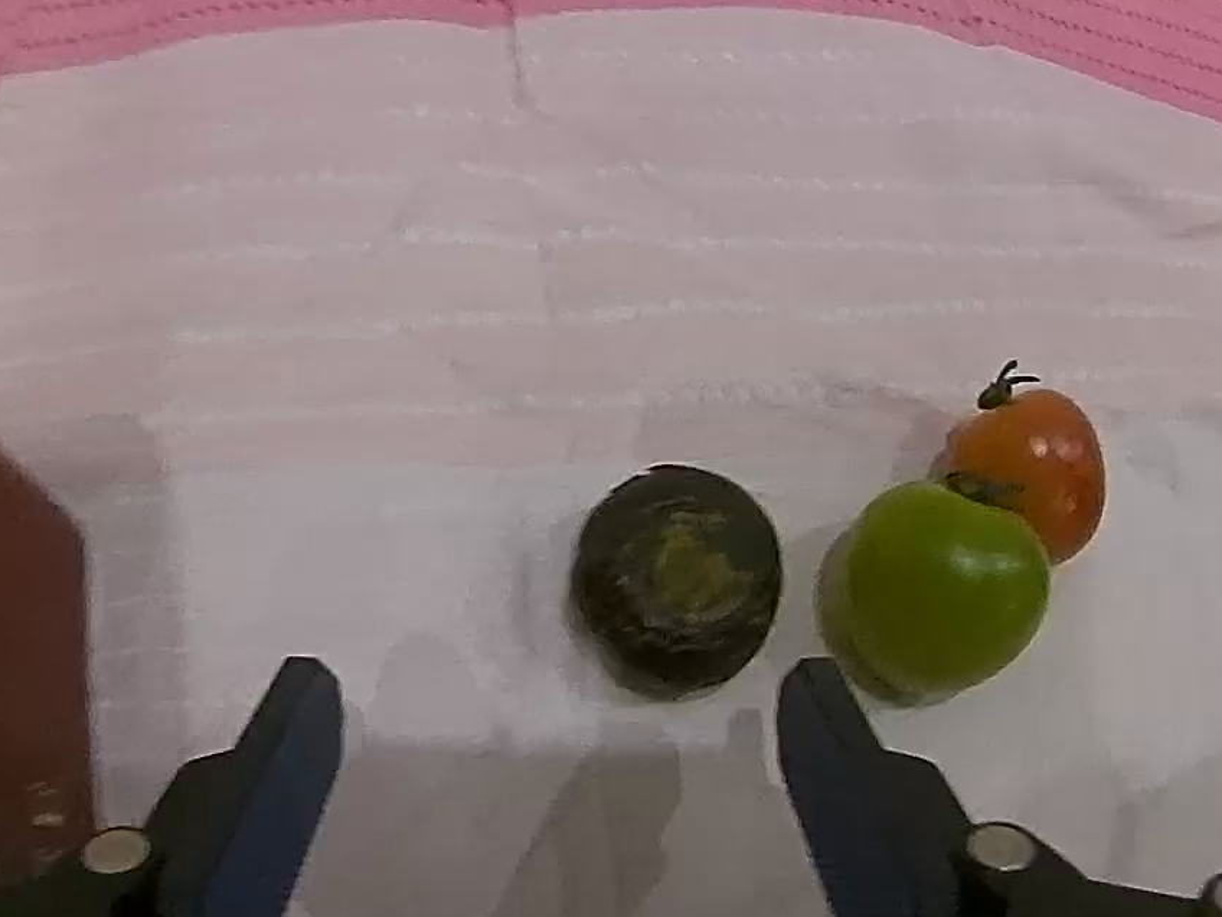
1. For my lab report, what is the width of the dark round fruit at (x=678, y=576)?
34 millimeters
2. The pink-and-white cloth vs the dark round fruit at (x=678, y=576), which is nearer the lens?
The dark round fruit
